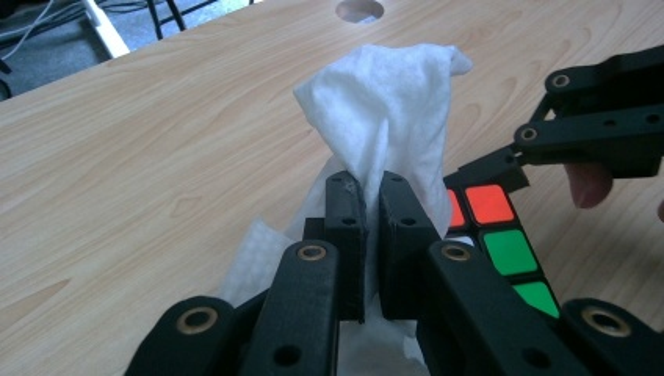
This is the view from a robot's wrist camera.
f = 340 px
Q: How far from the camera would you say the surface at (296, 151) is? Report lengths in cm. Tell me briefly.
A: Seen from the camera, the surface at (296, 151) lies at a depth of 24.3 cm.
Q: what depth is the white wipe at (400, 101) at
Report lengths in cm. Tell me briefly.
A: In this image, the depth of the white wipe at (400, 101) is roughly 9.8 cm.
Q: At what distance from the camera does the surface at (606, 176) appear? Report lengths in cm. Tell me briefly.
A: From where the picture was taken, the surface at (606, 176) is about 13.0 cm away.
